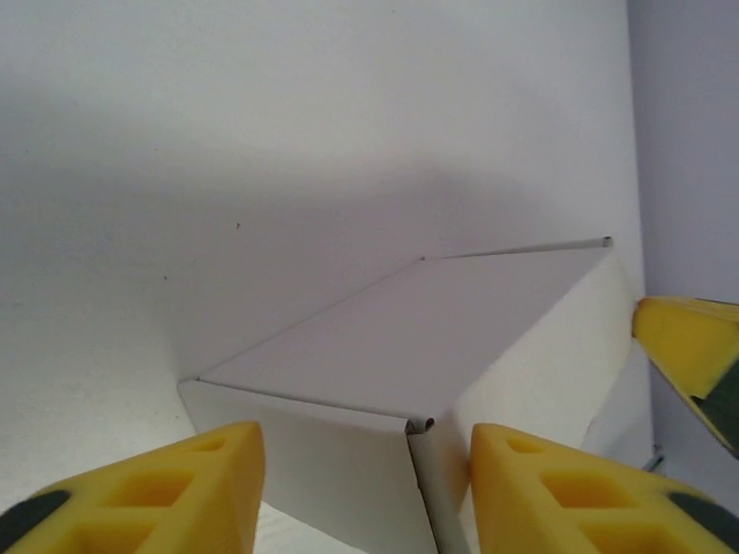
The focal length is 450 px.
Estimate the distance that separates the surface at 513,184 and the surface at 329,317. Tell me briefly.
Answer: Approximately 0.235 m.
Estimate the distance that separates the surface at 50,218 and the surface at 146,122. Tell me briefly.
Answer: Approximately 0.043 m.
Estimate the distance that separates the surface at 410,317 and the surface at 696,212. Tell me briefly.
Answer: Approximately 0.623 m.
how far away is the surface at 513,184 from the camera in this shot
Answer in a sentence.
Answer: I'd estimate 0.356 m.
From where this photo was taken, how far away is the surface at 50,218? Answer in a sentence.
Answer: I'd say 0.127 m.
